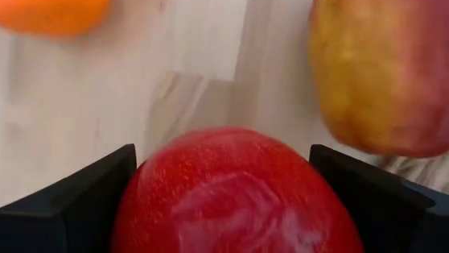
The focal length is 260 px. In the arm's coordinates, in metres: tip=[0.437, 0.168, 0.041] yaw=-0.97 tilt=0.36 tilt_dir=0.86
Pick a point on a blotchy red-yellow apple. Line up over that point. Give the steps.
Blotchy red-yellow apple: at (386, 55)
Where the gripper would land: (227, 154)
Gap right in the image ≈ 0.051 m
Gap up in the image ≈ 0.037 m
Image right, in the arm's axes = (cos(yaw), sin(yaw)) = (cos(-0.97), sin(-0.97)) = (0.565, -0.825)
Image up, in the arm's axes = (-sin(yaw), cos(yaw)) = (0.825, 0.565)
Move = gap right × image right + gap up × image up = 0.051 × (0.565, -0.825) + 0.037 × (0.825, 0.565) = (0.059, -0.021) m
Goal = tip + move = (0.437, 0.168) + (0.059, -0.021) = (0.496, 0.147) m
Length of the move = √(0.059² + (-0.021)²) = 0.063 m
Lined up to begin with (within 0.02 m)? 0.063 ≥ 0.02, so no
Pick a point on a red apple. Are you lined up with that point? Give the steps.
Red apple: at (237, 192)
Where the gripper would land: (227, 154)
Gap right in the image ≈ 0.002 m
Gap up in the image ≈ -0.002 m
Image right, in the arm's axes = (cos(yaw), sin(yaw)) = (cos(-0.97), sin(-0.97)) = (0.565, -0.825)
Image up, in the arm's axes = (-sin(yaw), cos(yaw)) = (0.825, 0.565)
Move = gap right × image right + gap up × image up = 0.002 × (0.565, -0.825) + (-0.002) × (0.825, 0.565) = (-0.001, -0.003) m
Goal = tip + move = (0.437, 0.168) + (-0.001, -0.003) = (0.436, 0.165) m
Length of the move = √((-0.001)² + (-0.003)²) = 0.003 m
Lined up (within 0.02 m)? 0.003 < 0.02, so yes
